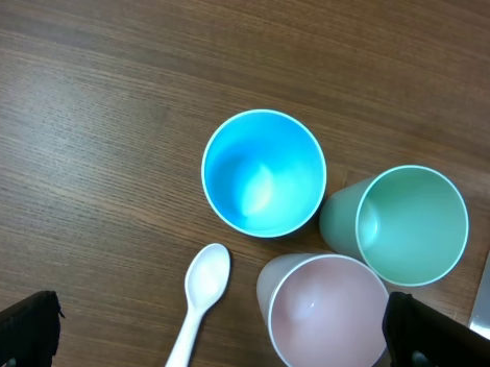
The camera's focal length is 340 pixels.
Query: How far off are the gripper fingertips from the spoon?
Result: 0.177 m
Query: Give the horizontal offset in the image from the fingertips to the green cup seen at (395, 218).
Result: right: 0.141 m
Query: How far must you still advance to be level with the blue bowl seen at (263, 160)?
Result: 0.190 m
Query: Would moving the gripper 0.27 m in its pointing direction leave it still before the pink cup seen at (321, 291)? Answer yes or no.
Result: no
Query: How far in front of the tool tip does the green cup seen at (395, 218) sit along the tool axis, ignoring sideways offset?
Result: 0.166 m
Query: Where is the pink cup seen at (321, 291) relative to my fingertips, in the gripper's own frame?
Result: right: 0.074 m, down: 0.109 m, forward: 0.124 m
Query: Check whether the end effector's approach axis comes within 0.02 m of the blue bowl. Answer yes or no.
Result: no
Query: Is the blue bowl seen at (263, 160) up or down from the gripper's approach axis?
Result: down
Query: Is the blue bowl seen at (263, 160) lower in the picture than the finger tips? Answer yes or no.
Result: no
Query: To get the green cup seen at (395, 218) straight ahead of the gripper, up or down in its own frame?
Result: down
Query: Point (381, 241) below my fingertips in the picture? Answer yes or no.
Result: no
